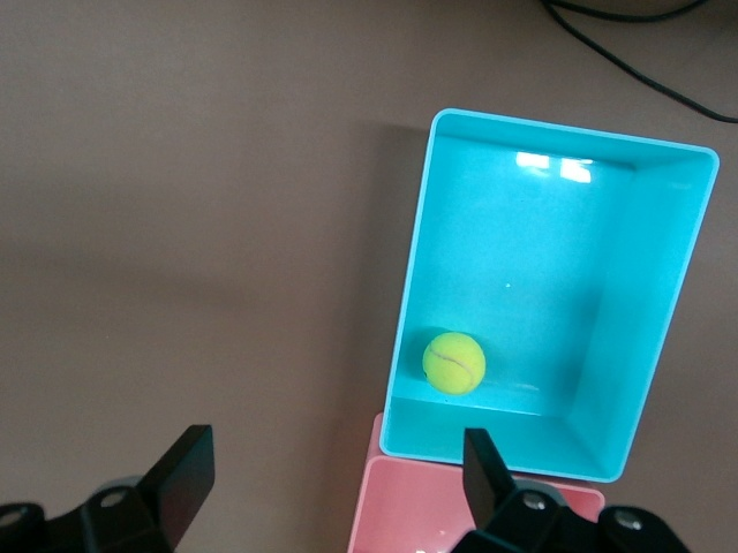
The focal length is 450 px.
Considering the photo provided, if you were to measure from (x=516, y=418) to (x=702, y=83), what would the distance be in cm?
40.2

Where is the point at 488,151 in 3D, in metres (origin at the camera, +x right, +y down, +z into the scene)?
(0.121, -0.131, 0.461)

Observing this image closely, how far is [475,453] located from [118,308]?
480 millimetres

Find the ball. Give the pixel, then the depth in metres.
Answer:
(453, 362), 0.451 metres

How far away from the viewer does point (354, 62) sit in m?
0.440

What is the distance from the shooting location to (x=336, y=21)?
0.431 metres

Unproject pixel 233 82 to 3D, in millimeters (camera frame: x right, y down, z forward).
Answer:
(-138, -196, 443)

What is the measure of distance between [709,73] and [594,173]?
143 millimetres

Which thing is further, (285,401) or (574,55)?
(285,401)

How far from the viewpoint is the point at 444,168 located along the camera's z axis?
1.525 feet

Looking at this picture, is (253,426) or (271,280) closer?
(271,280)

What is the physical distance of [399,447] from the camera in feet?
1.434

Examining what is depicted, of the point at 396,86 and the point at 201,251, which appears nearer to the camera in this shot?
the point at 396,86

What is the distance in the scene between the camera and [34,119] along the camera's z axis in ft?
1.474

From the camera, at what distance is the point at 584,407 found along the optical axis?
0.498m

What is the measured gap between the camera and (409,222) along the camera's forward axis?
476mm

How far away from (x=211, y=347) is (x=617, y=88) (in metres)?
0.511

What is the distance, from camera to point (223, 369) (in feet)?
1.675
